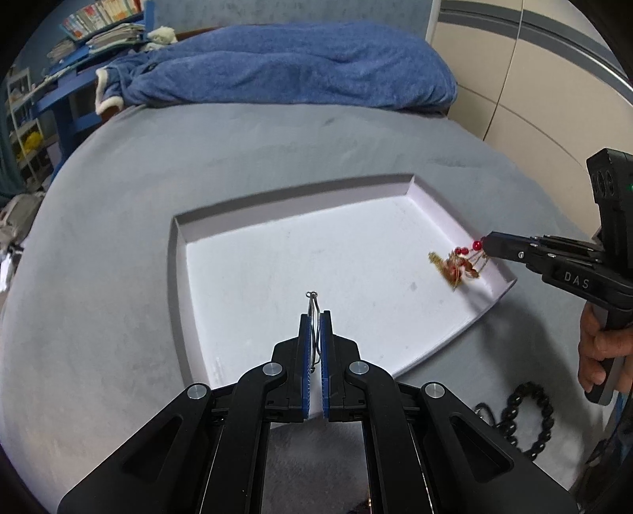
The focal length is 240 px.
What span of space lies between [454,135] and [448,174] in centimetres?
40.5

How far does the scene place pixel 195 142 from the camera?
1.279ft

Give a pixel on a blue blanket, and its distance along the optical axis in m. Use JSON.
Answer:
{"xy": [301, 67], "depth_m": 0.637}

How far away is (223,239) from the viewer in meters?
0.23

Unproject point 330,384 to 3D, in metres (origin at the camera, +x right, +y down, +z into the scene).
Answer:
(0.005, 0.041, 0.074)

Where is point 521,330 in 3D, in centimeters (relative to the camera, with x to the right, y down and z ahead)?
(22.8, 7.7, 19.2)

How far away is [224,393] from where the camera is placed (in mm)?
69

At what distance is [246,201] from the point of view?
0.22 metres

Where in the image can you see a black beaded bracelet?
(526, 419)

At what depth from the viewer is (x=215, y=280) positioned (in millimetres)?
197

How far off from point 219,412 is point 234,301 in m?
0.13

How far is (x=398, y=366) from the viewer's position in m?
0.17

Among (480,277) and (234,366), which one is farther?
(480,277)

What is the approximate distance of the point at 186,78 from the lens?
1.811 ft

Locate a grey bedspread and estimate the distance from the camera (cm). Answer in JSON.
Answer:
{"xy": [119, 245], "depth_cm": 21.0}

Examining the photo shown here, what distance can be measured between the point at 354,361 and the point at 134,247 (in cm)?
25.3

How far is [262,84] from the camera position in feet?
2.10

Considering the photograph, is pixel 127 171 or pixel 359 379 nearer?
pixel 359 379

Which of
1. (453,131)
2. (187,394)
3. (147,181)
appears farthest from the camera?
(453,131)

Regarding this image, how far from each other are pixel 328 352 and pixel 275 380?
0.082 ft

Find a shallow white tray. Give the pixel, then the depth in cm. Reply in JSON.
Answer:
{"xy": [222, 233], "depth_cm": 23.2}
